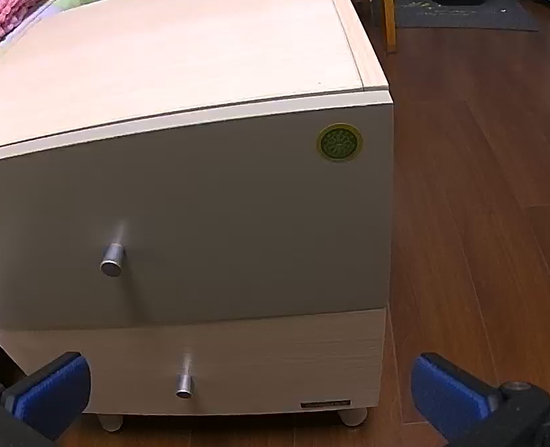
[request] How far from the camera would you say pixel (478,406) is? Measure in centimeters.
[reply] 8.7 cm
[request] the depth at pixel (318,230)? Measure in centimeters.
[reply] 32.9 cm
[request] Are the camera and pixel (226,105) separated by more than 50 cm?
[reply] No
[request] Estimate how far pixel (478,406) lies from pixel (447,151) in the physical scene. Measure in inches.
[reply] 39.1 in
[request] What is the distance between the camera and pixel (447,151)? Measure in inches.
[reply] 39.6 in
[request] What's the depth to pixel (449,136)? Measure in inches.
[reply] 41.1 in
